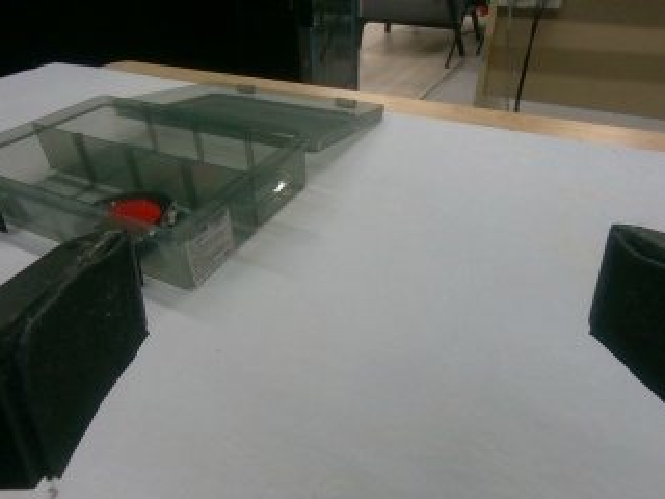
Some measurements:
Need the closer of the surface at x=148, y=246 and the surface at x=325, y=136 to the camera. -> the surface at x=148, y=246
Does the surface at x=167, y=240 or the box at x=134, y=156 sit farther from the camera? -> the box at x=134, y=156
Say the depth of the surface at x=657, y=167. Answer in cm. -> 32.8 centimetres
